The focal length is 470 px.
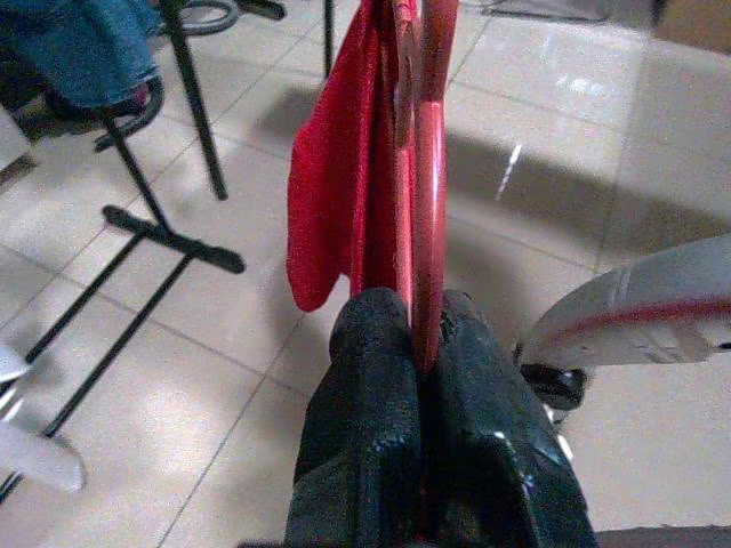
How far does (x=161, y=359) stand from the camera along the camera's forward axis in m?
0.915

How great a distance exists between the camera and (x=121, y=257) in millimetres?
1028

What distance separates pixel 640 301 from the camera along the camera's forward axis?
401 mm

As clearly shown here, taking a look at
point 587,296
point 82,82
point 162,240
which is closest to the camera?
point 587,296

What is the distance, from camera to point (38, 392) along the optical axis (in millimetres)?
874

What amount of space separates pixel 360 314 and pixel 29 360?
1061mm

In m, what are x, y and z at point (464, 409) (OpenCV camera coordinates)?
(0.012, 0.017, 0.060)

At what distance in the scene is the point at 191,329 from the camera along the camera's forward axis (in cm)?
95.0

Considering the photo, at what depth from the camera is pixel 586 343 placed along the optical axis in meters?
0.472

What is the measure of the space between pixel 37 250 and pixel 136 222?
23.2 centimetres

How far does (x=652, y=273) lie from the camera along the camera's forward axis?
0.396 metres

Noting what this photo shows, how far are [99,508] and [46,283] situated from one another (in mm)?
504

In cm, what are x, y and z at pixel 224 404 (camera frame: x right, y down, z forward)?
(-27.5, 24.1, 87.5)

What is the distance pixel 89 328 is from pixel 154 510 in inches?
15.62

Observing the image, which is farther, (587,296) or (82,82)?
(82,82)

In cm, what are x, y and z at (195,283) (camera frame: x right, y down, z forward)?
(-37.9, 1.3, 100.8)

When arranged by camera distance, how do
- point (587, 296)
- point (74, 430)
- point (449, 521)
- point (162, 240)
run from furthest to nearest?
point (162, 240) > point (74, 430) > point (587, 296) > point (449, 521)

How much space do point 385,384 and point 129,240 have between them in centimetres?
114.0

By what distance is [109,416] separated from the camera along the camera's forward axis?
2.800 feet

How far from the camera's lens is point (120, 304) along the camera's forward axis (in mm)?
976

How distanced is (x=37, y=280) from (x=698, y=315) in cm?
117.6

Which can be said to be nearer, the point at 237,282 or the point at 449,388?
the point at 449,388
